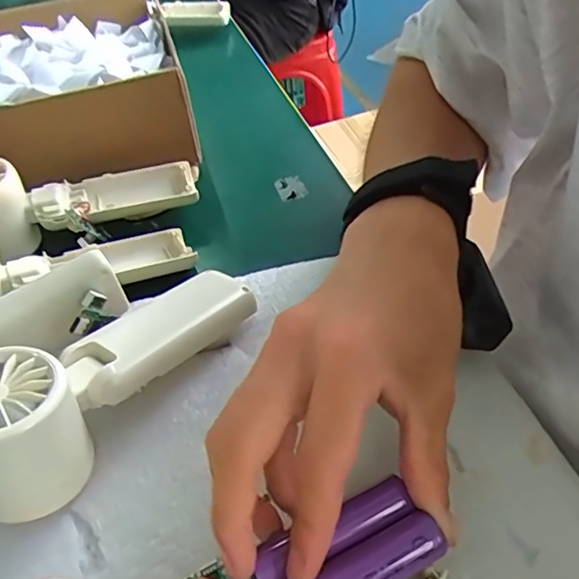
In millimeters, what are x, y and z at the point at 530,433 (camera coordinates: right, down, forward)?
(108, 65, 252)

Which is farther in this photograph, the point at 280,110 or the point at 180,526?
the point at 280,110

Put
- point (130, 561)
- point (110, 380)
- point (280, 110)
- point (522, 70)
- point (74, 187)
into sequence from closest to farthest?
point (130, 561)
point (110, 380)
point (522, 70)
point (74, 187)
point (280, 110)

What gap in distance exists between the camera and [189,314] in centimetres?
30.3

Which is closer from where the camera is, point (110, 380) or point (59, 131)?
point (110, 380)

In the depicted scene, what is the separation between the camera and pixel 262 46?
56.27 inches

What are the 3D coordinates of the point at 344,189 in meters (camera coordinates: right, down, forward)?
(0.040, -0.070, 0.426)

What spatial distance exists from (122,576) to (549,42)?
28.8 cm

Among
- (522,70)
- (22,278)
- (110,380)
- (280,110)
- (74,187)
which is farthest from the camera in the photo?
(280,110)

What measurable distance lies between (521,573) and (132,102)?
371 millimetres

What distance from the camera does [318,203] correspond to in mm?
422

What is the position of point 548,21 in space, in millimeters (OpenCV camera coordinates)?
(110, -112, 262)

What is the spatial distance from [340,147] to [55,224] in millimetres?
1034

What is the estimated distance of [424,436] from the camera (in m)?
0.205

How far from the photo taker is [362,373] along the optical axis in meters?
0.180

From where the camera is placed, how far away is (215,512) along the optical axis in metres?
0.184

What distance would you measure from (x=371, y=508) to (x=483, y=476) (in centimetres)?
6.3

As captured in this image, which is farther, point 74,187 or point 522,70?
point 74,187

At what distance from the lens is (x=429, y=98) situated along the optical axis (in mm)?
347

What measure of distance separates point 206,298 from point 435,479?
0.536 feet

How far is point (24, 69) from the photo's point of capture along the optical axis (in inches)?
17.15

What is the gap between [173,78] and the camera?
41.7 centimetres

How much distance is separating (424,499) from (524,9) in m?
0.219
